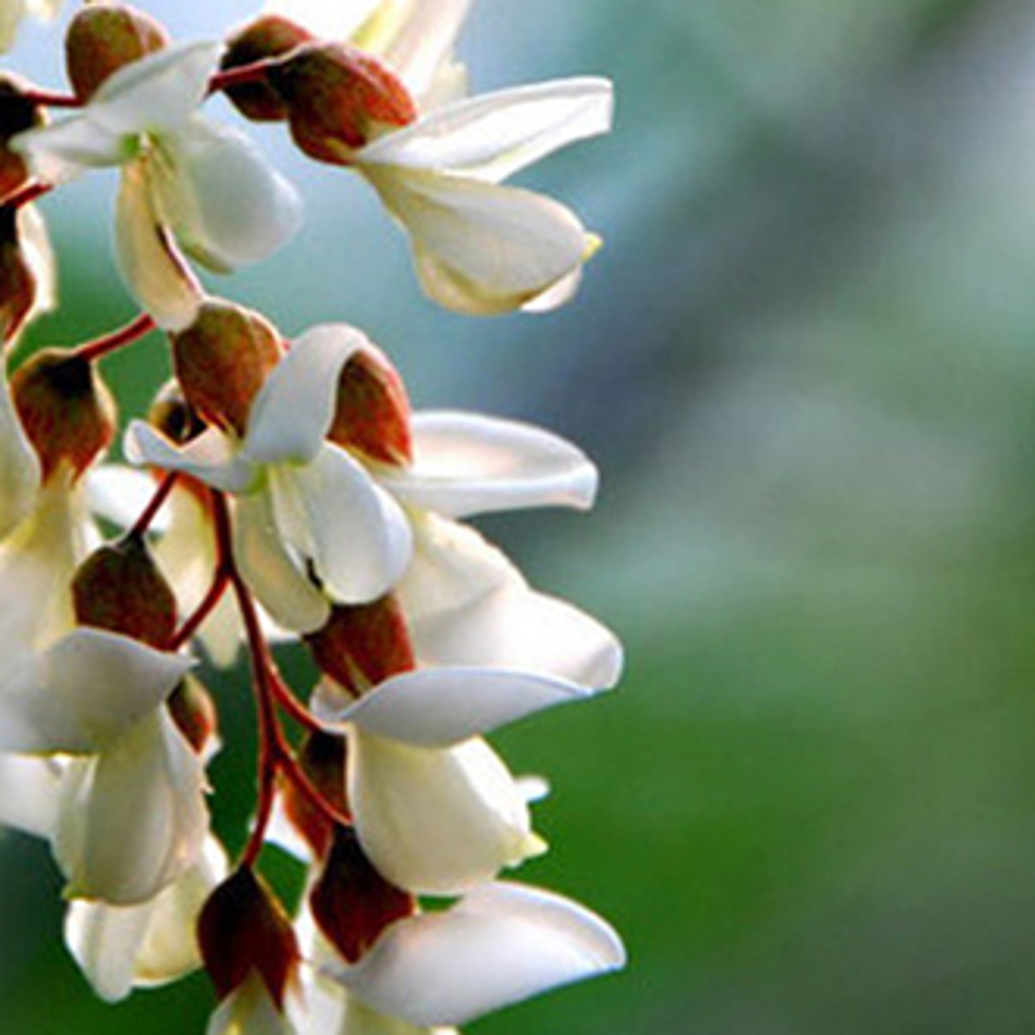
Prompt: How much jaw opening does the white flower at x=298, y=489 require (centimeters)? Format: JSON
Response: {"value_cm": 1.4}

Prompt: How far are the white petal at x=498, y=129 and the brown bud casing at x=339, y=101 from each other (centimeters)? Format: JSON
Response: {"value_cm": 1.0}

Prompt: Camera-to-white flower at x=298, y=489 range (centimeters)? Format: JSON
Response: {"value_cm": 21.6}

Prompt: In the real world, how long is the white petal at x=498, y=129 (centimeters)? Format: JSON
Response: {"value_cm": 1.5}

Prompt: Say the depth of the white flower petal tip at x=451, y=705. In centimeters, please. Format: JSON
Response: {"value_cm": 21.4}

